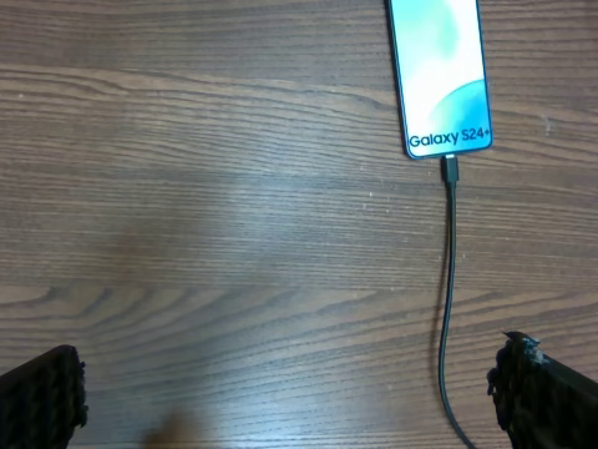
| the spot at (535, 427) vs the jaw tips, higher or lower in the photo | lower |
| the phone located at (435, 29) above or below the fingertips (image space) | above |
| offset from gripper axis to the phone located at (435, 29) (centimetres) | right by 12.7, then up by 7.1 |
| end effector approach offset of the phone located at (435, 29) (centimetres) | 28.9 |
